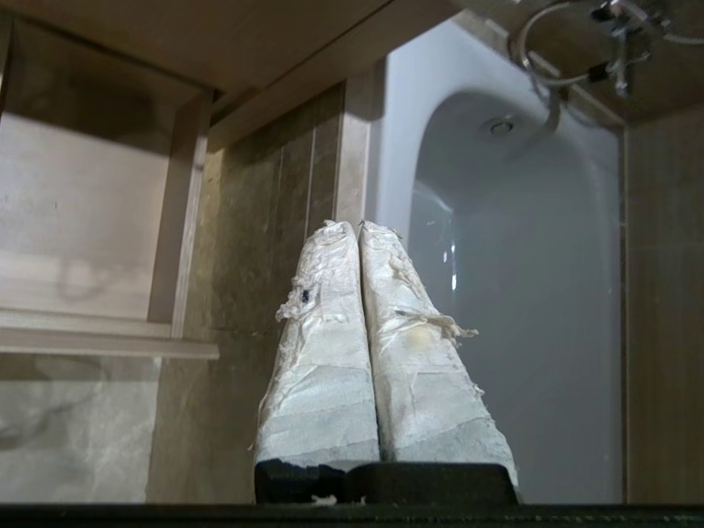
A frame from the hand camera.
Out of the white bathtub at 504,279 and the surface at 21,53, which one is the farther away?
The white bathtub at 504,279

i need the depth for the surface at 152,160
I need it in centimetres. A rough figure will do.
Approx. 77 cm

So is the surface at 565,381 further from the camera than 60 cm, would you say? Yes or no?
Yes

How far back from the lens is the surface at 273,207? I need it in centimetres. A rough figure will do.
Approx. 73 cm

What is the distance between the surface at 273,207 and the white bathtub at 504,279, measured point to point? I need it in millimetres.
Approx. 526 mm

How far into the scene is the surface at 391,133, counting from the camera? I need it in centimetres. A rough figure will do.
Approx. 68 cm

